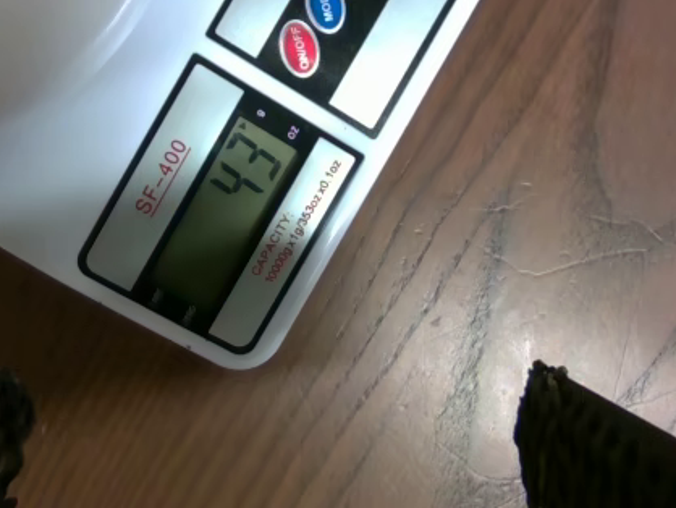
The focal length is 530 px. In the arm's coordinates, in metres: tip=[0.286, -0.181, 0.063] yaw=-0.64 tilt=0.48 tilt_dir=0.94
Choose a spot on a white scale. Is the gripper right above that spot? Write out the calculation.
White scale: pixel (133, 89)
Where the gripper would land: (274, 339)
Gap right in the picture ≈ -0.039 m
Gap up in the picture ≈ 0.069 m
Picture right, in the arm's axes = (cos(yaw), sin(yaw)) = (cos(-0.64), sin(-0.64)) = (0.802, -0.597)
Picture up, in the arm's axes = (-sin(yaw), cos(yaw)) = (0.597, 0.802)
Move = gap right * picture right + gap up * picture up = -0.039 * (0.802, -0.597) + 0.069 * (0.597, 0.802) = (0.010, 0.079) m
Goal = tip + move = (0.286, -0.181) + (0.010, 0.079) = (0.296, -0.102) m
Distance to move = sqrt(0.010^2 + 0.079^2) = 0.080 m
Lined up (within 0.02 m)? 0.080 >= 0.02, so no
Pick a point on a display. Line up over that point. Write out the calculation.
Display: pixel (198, 270)
Where the gripper would land: (274, 339)
Gap right in the picture ≈ -0.021 m
Gap up in the picture ≈ 0.020 m
Picture right, in the arm's axes = (cos(yaw), sin(yaw)) = (cos(-0.64), sin(-0.64)) = (0.802, -0.597)
Picture up, in the arm's axes = (-sin(yaw), cos(yaw)) = (0.597, 0.802)
Move = gap right * picture right + gap up * picture up = -0.021 * (0.802, -0.597) + 0.020 * (0.597, 0.802) = (-0.005, 0.029) m
Goal = tip + move = (0.286, -0.181) + (-0.005, 0.029) = (0.281, -0.152) m
Distance to move = sqrt((-0.005)^2 + 0.029^2) = 0.029 m
Lined up already (within 0.02 m)? 0.029 >= 0.02, so no
